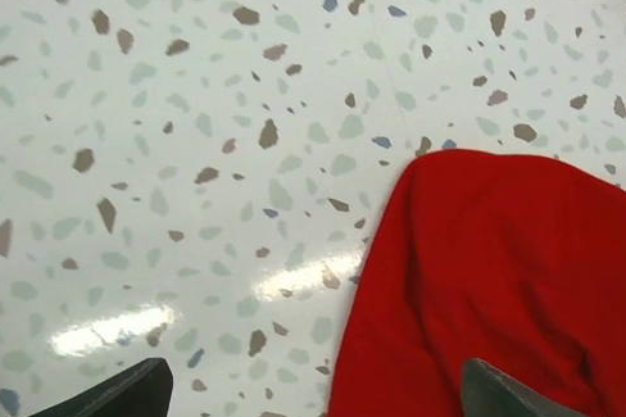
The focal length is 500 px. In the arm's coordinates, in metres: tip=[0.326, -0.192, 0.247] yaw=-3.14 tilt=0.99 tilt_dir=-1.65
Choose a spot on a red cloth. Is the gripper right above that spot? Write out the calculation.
Red cloth: pixel (517, 262)
Where the gripper would land: (289, 361)
Error right in the picture ~ 0.170 m
Error up in the picture ~ 0.075 m
Picture right, in the arm's axes = (cos(yaw), sin(yaw)) = (cos(-3.14), sin(-3.14)) = (-1.000, -0.002)
Picture up, in the arm's axes = (-sin(yaw), cos(yaw)) = (0.002, -1.000)
Move = error right * picture right + error up * picture up = 0.170 * (-1.000, -0.002) + 0.075 * (0.002, -1.000) = (-0.170, -0.075) m
Target = tip + move = (0.326, -0.192) + (-0.170, -0.075) = (0.156, -0.267) m
Length of the move = sqrt((-0.170)**2 + (-0.075)**2) = 0.186 m
Lined up (within 0.02 m)? 0.186 >= 0.02, so no
